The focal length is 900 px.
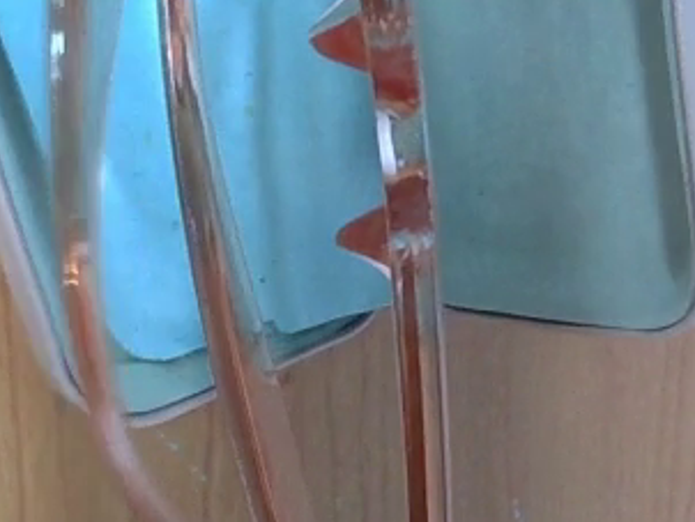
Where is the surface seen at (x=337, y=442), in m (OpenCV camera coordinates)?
(-0.002, 0.040, 0.195)

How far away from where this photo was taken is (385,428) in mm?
202

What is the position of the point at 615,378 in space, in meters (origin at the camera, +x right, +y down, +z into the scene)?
(0.075, 0.033, 0.246)

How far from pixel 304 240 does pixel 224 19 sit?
0.135 feet

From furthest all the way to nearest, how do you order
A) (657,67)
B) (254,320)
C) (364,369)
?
(364,369) → (254,320) → (657,67)

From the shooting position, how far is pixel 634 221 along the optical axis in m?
0.14

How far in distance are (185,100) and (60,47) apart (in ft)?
0.07

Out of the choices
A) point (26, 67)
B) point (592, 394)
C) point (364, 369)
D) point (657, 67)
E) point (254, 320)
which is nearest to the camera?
point (657, 67)

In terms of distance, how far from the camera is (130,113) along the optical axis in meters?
0.16

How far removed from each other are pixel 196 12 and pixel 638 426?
0.560 ft

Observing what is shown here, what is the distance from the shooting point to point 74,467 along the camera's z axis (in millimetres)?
164

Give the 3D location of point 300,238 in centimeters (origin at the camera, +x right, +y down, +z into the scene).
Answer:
(-0.8, -0.4, 16.3)

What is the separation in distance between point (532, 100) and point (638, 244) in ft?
0.09

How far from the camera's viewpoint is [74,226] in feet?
0.51

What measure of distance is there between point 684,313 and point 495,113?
0.147 feet

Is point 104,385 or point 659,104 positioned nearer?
point 659,104

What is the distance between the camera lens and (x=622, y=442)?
250 millimetres

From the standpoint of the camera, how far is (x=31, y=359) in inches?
6.22

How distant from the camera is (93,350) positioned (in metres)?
0.16

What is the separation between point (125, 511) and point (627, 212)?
0.11 meters

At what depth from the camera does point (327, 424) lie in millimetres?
194

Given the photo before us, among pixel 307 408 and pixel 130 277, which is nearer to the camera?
pixel 130 277
